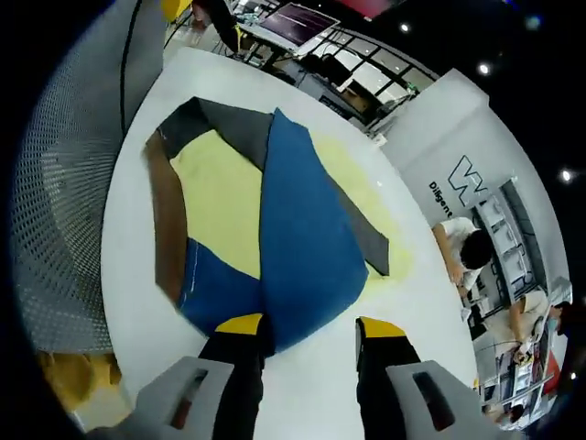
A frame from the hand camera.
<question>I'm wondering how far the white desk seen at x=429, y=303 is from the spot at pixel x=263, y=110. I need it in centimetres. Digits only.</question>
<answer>54.7</answer>
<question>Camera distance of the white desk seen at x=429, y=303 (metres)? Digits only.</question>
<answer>0.359</answer>
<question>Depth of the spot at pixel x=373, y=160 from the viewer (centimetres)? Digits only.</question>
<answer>68.1</answer>
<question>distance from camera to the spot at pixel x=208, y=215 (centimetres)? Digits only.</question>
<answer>13.6</answer>
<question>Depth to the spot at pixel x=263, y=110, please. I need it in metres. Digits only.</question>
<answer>0.306</answer>
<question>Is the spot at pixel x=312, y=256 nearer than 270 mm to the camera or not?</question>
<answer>yes</answer>
